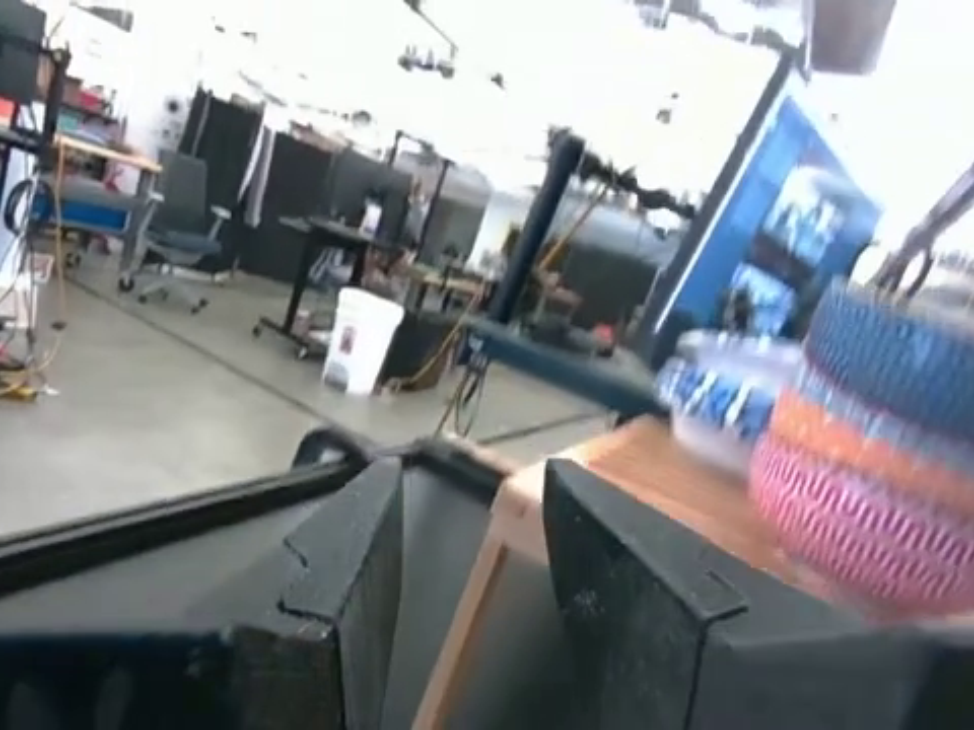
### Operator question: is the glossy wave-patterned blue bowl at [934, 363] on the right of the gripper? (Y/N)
Y

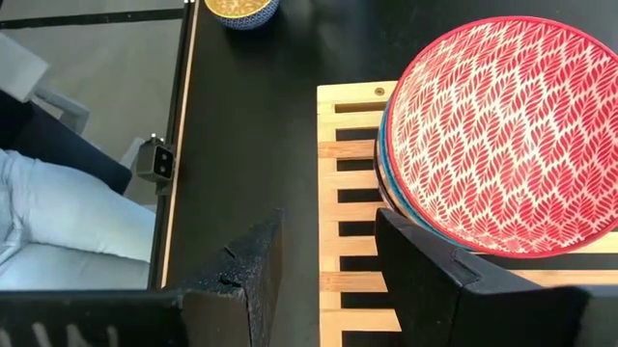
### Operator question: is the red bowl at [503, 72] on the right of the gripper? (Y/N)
Y

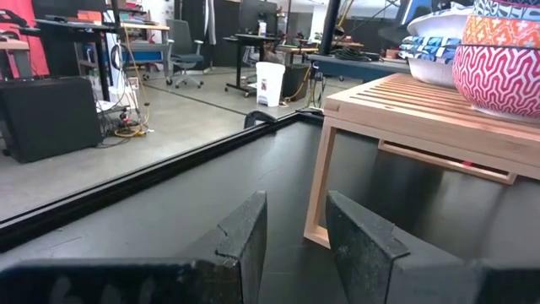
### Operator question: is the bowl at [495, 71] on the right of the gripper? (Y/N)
Y

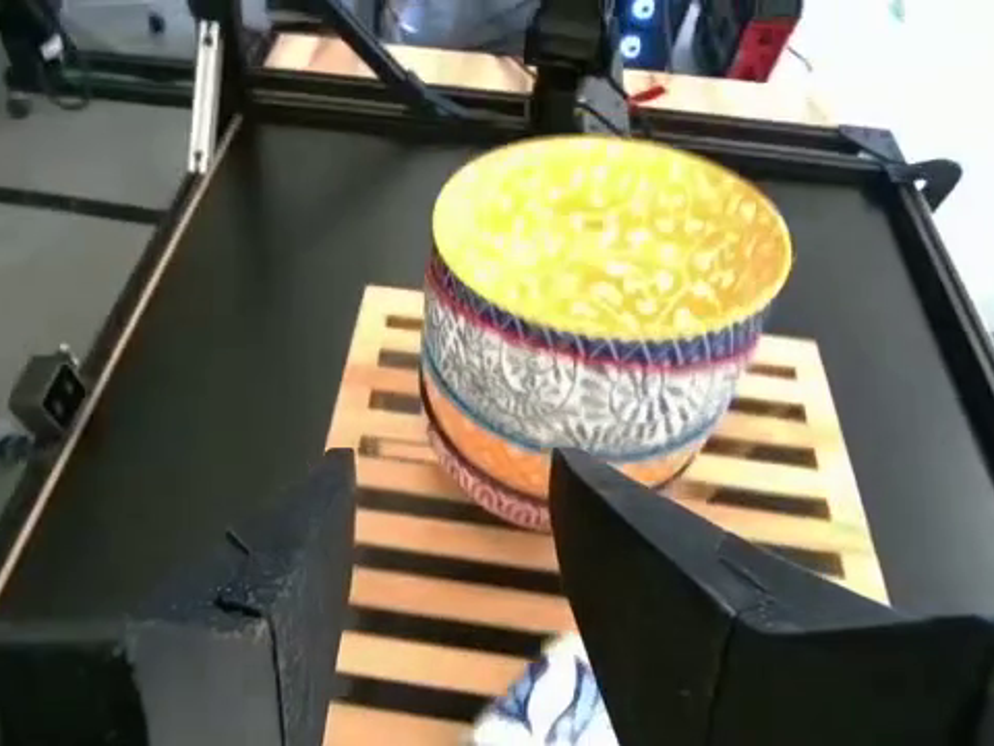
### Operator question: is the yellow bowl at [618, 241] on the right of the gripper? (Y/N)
Y

